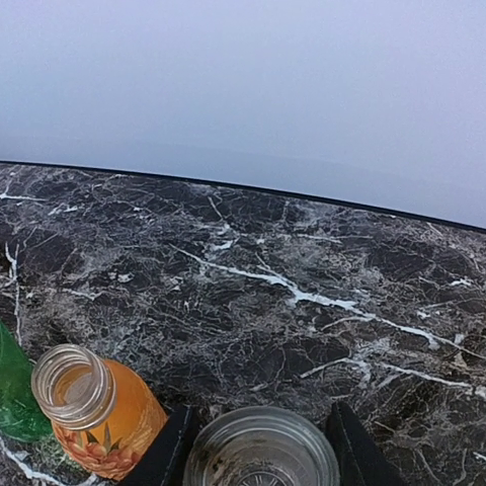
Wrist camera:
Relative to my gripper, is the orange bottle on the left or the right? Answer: Left
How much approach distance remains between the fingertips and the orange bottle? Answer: 3 centimeters
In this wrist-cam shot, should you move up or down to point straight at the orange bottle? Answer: Down
